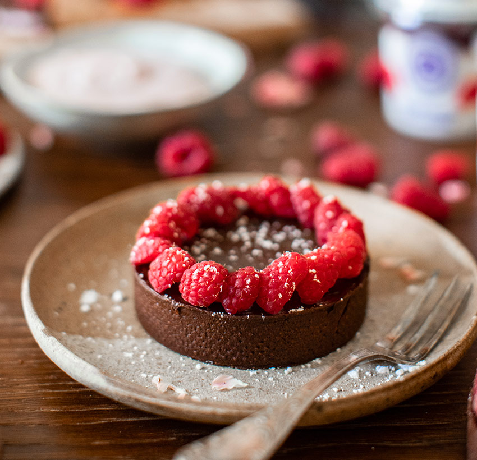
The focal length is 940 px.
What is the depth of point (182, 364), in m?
0.33
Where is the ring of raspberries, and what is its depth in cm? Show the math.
Location: (249, 280)
Endpoints: (133, 246), (365, 244)
Size in pixels = √((365 - 133)² + (246 - 244)²) = 232 px
True size ≈ 8.3 cm
Distance from the camera = focal length × true size / size in pixels = 940 × 8.3 / 232 = 33.6 cm
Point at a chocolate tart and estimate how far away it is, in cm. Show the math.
Location: (252, 323)
Endpoints: (137, 312), (363, 318)
Size in pixels = √((363 - 137)² + (318 - 312)²) = 226 px
True size ≈ 7.8 cm
Distance from the camera = focal length × true size / size in pixels = 940 × 7.8 / 226 = 32.4 cm
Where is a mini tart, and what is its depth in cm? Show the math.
Location: (254, 321)
Endpoints: (134, 272), (367, 284)
Size in pixels = √((367 - 134)² + (284 - 272)²) = 233 px
True size ≈ 8.2 cm
Distance from the camera = focal length × true size / size in pixels = 940 × 8.2 / 233 = 33.1 cm
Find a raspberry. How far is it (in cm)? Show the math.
Location: (280, 281)
Endpoints: (263, 308), (298, 253)
Size in pixels = √((298 - 263)² + (308 - 253)²) = 65 px
True size ≈ 2.2 cm
Distance from the camera = focal length × true size / size in pixels = 940 × 2.2 / 65 = 31.8 cm
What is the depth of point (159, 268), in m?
0.33
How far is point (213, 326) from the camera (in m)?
0.32
